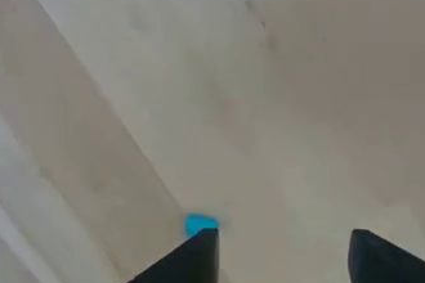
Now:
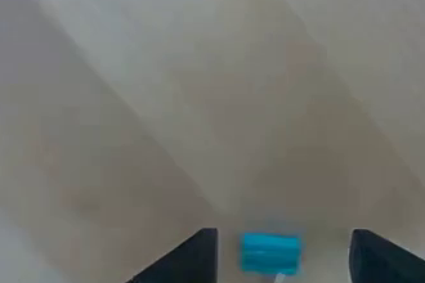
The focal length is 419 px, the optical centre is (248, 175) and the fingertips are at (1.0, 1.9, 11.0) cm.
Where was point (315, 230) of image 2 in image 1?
[233, 219]
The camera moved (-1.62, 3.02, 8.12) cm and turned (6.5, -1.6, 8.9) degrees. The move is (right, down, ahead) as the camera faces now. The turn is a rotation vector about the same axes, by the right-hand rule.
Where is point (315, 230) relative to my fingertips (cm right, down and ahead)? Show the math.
Match in image 1: (233, 219)
Lens distortion: small
With the camera's turn undone = (233, 219) rotated by (-6.5, 1.6, -8.9) degrees = (255, 269)
Shift in x = 255 - 315 = -60 px
Pixels from centre = 255 - 248 = 7 px
Depth = (focal length · move right - pixels from centre · move ahead) / shift = (419 · (-1.62) - 7 · 8.12) / (-60) = (-678.78 - 56.84) / (-60) = -735.62 / (-60) = 12.3 cm
Right of the camera = (x - centre x) · depth / focal length = (315 - 248) · 12.3 / 419 = 2.0 cm
Down from the camera = (y - centre y) · depth / focal length = (230 - 175) · 12.3 / 419 = 1.6 cm
From the fingertips = (right, down, depth) - fingertips = (2.0, 1.6, 12.3) - (1.0, 1.9, 11.0) = (1.0, -0.3, 1.3) cm
If I closed now, would that point be between the fingertips? maybe
